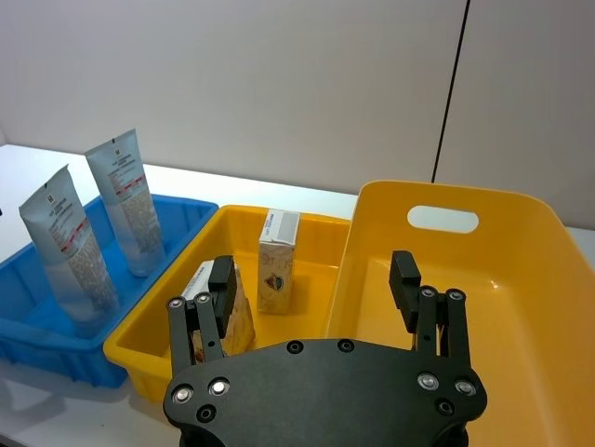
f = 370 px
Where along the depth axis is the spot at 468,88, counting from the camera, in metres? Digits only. 0.499
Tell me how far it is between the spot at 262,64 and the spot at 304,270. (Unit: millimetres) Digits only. 325
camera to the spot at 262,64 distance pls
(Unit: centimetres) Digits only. 56.3
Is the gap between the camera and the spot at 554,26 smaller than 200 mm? No.
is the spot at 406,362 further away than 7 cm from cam Yes.
